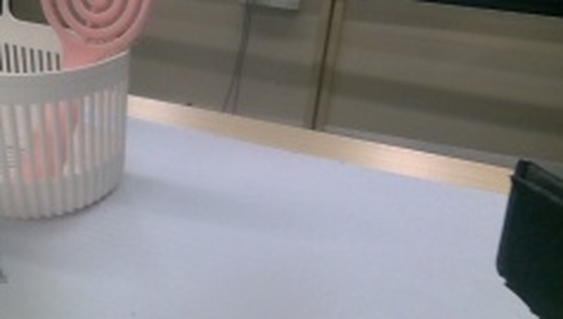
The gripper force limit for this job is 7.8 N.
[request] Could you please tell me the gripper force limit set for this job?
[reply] 7.8 N
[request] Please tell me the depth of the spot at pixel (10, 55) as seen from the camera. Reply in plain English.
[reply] I'd say 366mm.
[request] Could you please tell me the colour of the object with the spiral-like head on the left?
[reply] Pink
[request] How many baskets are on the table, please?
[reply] One
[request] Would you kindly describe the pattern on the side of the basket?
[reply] Its side has a row of narrow vertical slots.
